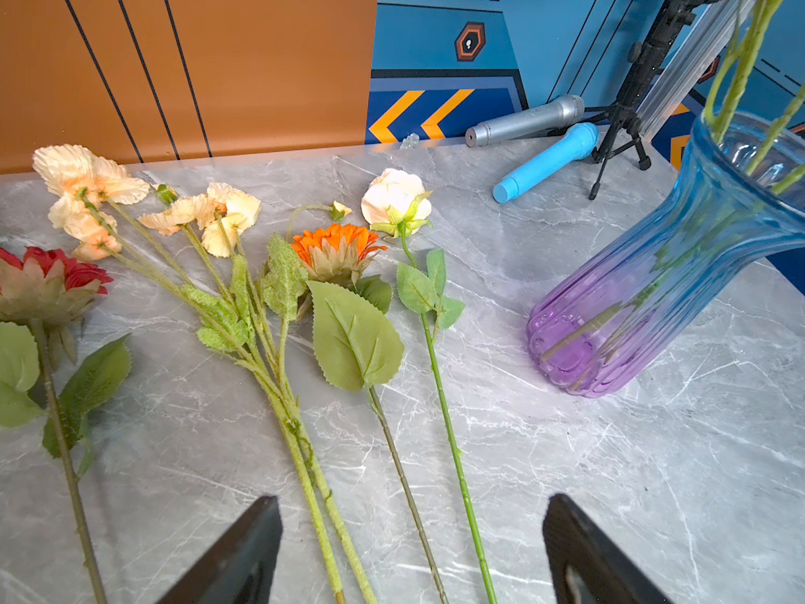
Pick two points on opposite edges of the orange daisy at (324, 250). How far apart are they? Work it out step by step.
Physical size: about 7.0 cm
Endpoints: (292, 245), (372, 259)
Size in pixels = sqrt((372 - 292)^2 + (259 - 245)^2) = 81 px
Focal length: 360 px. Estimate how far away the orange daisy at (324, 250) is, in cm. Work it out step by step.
Distance = focal length * physical size / size in pixels = 360 * 7.0 / 81 = 31.1 cm
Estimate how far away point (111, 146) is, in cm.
39.3
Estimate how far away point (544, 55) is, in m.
0.53
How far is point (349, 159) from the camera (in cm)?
46.9
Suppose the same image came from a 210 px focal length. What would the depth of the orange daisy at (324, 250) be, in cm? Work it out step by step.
Distance = focal length * physical size / size in pixels = 210 * 7.0 / 81 = 18.1 cm
